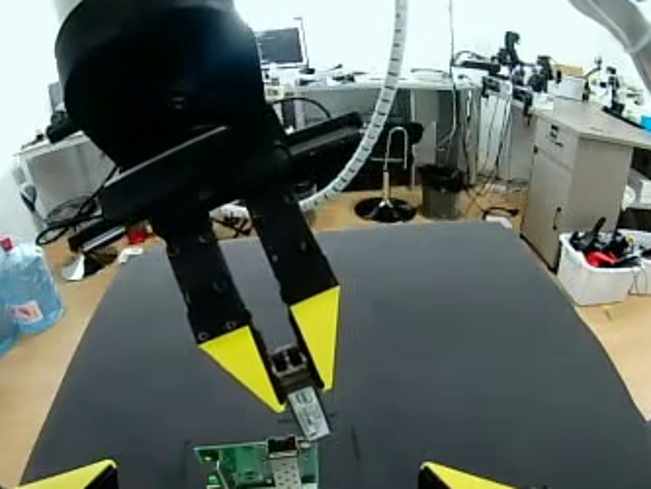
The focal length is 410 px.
Question: Depth to the small metal optical module located at x=303, y=407, please. Round it.
Answer: around 17 cm

Question: Compare the depth of pixel x=401, y=114 and pixel x=30, y=462; which is closer to the camera?
Answer: pixel x=30, y=462

Question: how about pixel x=77, y=182, is it farther than 100 cm from the camera
Answer: yes

Question: Estimate depth: pixel x=292, y=239. Round it.
Answer: around 16 cm

Question: What is the depth separation between pixel x=108, y=214 and pixel x=497, y=401, the farther of the two? Round it.
Answer: around 23 cm

Question: Distance of pixel x=565, y=200 from the lens? Round it.
Answer: around 172 cm

